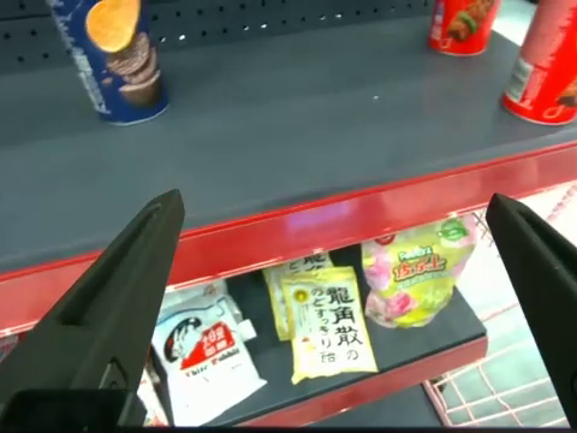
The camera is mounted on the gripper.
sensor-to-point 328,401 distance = 59.8 centimeters
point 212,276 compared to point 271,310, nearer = point 212,276
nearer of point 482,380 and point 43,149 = point 43,149
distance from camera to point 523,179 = 32.1 centimeters
